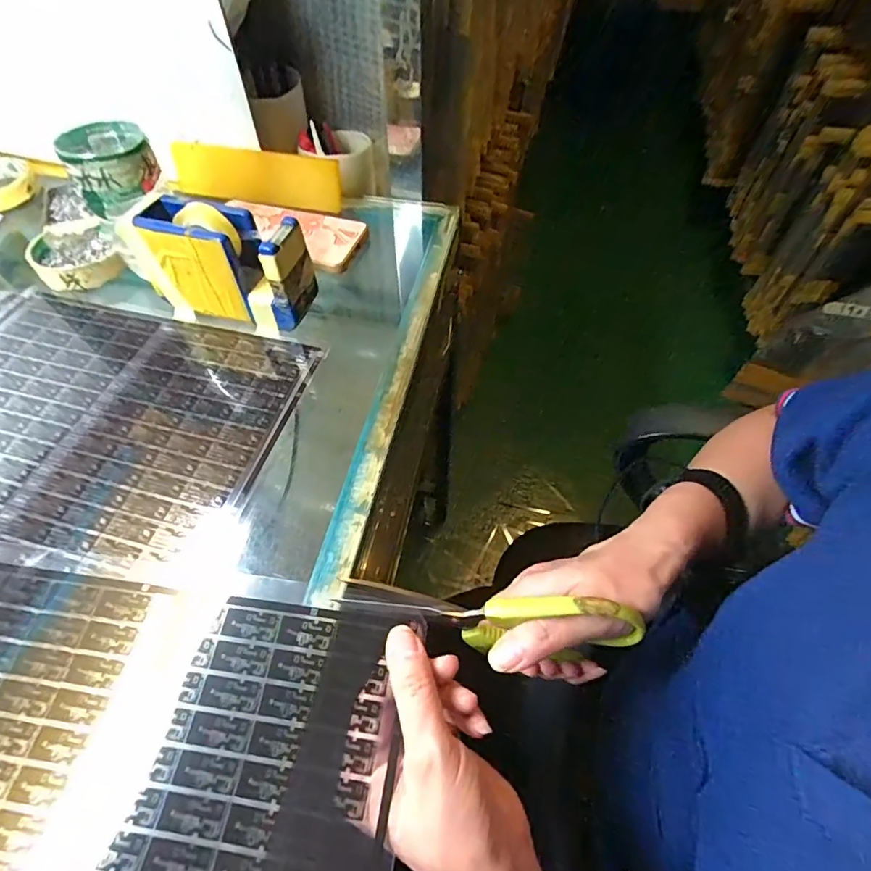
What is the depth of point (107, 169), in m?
0.36
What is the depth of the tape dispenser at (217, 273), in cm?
38.6
